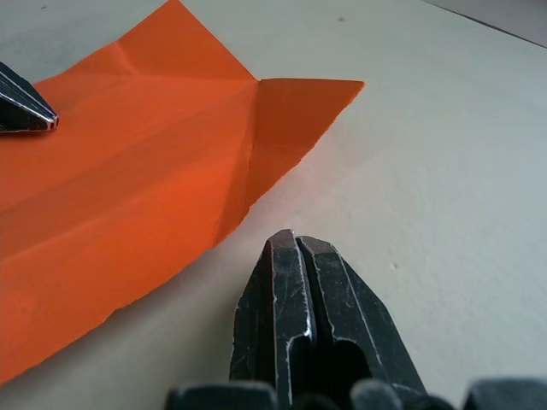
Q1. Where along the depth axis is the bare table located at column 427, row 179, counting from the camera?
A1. Around 13.2 centimeters

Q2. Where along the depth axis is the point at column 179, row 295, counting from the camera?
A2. Around 10.3 centimeters

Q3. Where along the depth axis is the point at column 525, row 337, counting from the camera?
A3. Around 9.6 centimeters

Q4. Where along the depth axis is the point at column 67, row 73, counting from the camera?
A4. Around 17.3 centimeters

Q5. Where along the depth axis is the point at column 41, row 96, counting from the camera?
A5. Around 16.2 centimeters

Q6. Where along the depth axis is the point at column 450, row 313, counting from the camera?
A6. Around 10.1 centimeters

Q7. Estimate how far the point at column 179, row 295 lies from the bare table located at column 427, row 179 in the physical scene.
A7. Around 10.2 centimeters

